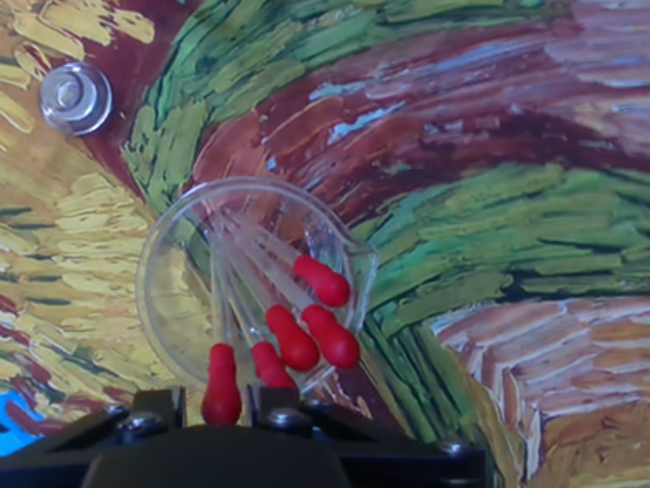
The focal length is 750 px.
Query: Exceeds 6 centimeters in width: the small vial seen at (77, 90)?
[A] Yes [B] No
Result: [B] No
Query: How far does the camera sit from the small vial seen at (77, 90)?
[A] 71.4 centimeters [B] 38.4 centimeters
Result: [B] 38.4 centimeters
